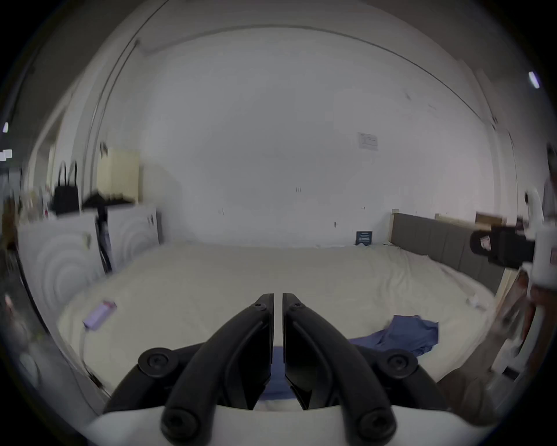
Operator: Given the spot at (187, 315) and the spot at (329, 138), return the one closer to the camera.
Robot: spot at (187, 315)
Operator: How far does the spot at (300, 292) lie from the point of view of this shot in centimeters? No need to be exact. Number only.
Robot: 62
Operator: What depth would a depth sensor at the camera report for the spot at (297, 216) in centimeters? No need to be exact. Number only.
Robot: 137
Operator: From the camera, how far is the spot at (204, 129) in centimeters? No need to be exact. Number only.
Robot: 121
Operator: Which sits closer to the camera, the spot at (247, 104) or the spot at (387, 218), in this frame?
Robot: spot at (247, 104)
